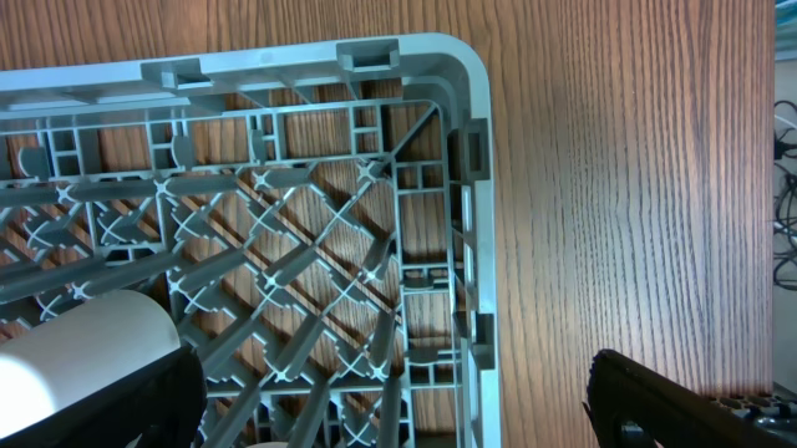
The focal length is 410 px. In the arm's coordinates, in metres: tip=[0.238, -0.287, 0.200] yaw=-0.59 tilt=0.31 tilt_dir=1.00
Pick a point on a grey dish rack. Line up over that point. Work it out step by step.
Grey dish rack: pixel (158, 95)
Where the gripper would land: (398, 238)
Gap right in the picture ~ -0.137 m
Gap up in the picture ~ 0.091 m
Picture right, in the arm's axes = (cos(yaw), sin(yaw)) = (cos(-0.59), sin(-0.59)) = (0.831, -0.556)
Picture up, in the arm's axes = (-sin(yaw), cos(yaw)) = (0.556, 0.831)
Move = gap right * picture right + gap up * picture up = -0.137 * (0.831, -0.556) + 0.091 * (0.556, 0.831) = (-0.063, 0.152) m
New position = tip + move = (0.238, -0.287) + (-0.063, 0.152) = (0.175, -0.135) m
Length of the move = sqrt((-0.063)**2 + 0.152**2) = 0.165 m
Lined up before moving (within 0.02 m)? 0.165 >= 0.02, so no
